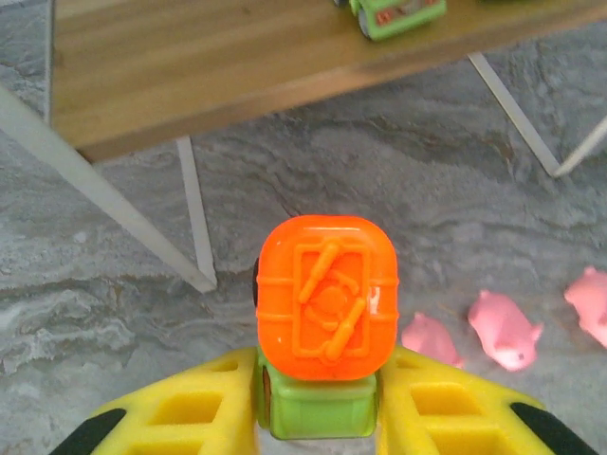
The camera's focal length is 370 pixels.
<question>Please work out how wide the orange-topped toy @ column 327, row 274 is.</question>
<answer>0.9 inches</answer>
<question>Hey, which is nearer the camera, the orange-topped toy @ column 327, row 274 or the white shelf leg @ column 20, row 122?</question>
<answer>the orange-topped toy</answer>
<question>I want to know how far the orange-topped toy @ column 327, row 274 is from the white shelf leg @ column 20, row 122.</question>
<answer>4.5 inches</answer>
